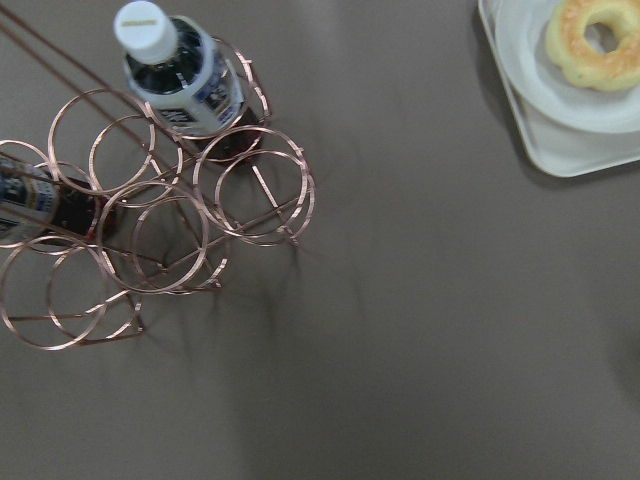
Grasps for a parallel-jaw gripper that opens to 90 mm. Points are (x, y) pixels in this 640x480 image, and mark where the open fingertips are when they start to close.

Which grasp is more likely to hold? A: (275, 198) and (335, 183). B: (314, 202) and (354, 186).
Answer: A

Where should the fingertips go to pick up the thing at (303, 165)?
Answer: [[290, 183], [323, 175]]

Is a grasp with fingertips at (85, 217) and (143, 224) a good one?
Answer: Yes

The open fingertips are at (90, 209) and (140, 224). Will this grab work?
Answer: Yes

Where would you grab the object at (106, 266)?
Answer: [[90, 246], [114, 252]]

